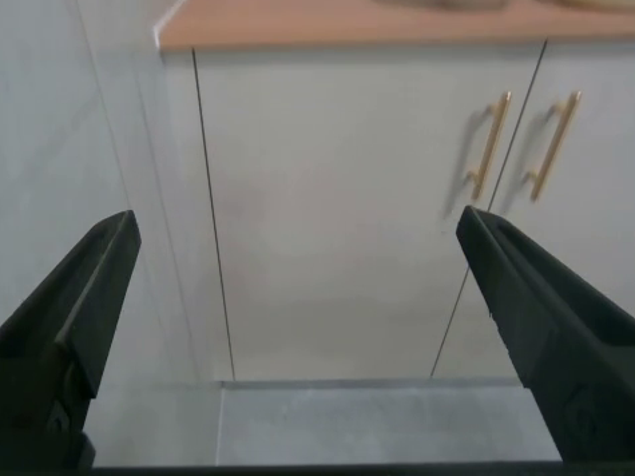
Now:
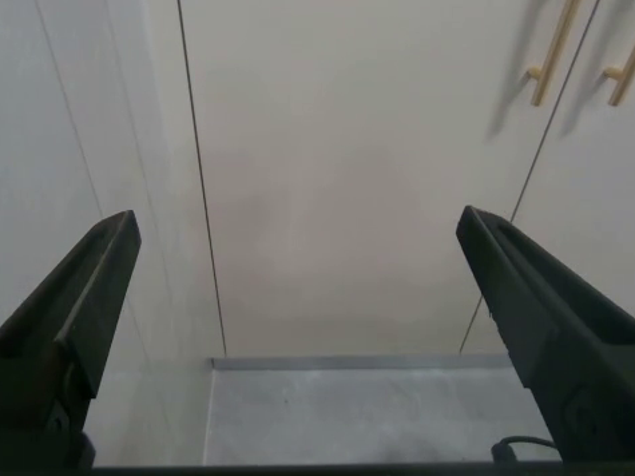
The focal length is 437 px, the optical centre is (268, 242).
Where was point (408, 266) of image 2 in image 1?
[383, 311]
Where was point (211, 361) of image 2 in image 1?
[221, 383]
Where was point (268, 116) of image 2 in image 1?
[267, 207]
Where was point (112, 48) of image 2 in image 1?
[158, 191]
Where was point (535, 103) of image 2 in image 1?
[474, 197]
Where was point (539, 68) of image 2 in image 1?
[475, 172]
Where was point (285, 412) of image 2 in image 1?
[284, 427]
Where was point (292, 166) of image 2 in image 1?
[287, 241]
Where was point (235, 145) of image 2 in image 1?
[243, 227]
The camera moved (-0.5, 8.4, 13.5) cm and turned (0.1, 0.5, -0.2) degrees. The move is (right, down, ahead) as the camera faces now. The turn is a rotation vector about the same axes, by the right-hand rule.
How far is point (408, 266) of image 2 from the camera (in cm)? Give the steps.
Same point in image 1: (383, 311)
Lens distortion: small
Corrected for the turn = (383, 311) rotated by (-0.1, -0.5, 0.2) degrees = (379, 312)
Disparity in y = 312 - 266 = 46 px
Pixels from centre = 312 - 242 = 70 px
Depth = (focal length · move down - pixels from centre · move ahead) / disparity = (437 · 8.4 - 70 · 13.5) / 46 = (3670.8 - 945) / 46 = 2725.8 / 46 = 59.3 cm
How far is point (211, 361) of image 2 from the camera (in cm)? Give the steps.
Same point in image 1: (221, 383)
Lens distortion: small
Corrected for the turn = (221, 383) rotated by (-0.1, -0.5, 0.2) degrees = (217, 384)
Disparity in y = 384 - 361 = 23 px
Pixels from centre = 384 - 242 = 142 px
Depth = (focal length · move down - pixels from centre · move ahead) / disparity = (437 · 8.4 - 142 · 13.5) / 23 = (3670.8 - 1917) / 23 = 1753.8 / 23 = 76.3 cm
